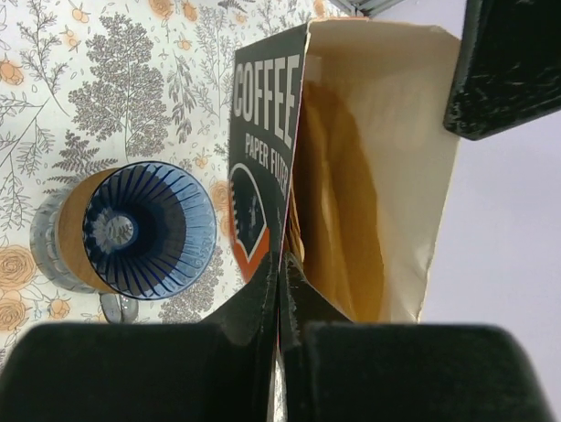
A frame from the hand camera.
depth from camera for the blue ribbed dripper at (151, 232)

0.31 m

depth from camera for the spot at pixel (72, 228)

0.23 m

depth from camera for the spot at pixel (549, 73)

0.09 m

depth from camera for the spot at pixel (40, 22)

0.34 m

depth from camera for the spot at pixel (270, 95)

0.13 m

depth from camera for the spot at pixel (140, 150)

0.40 m

